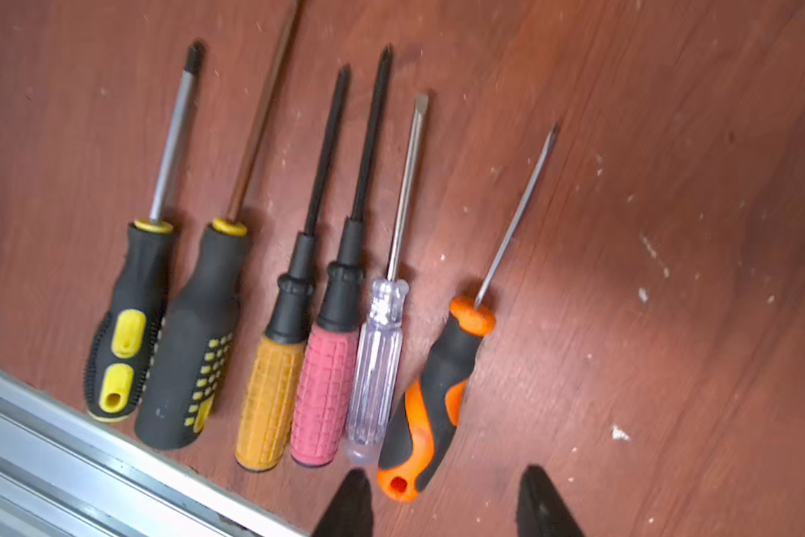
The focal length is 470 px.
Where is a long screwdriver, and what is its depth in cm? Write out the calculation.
Position in the image: (423, 427)
Edge pixels: (391, 497), (557, 134)
Apparent size = √((557 - 391)² + (497 - 134)²) = 399 px
True size ≈ 14.9 cm
Depth = focal length · true size / apparent size = 470 · 14.9 / 399 = 17.6 cm
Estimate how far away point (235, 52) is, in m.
0.197
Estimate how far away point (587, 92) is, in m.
0.180
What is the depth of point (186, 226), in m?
0.209
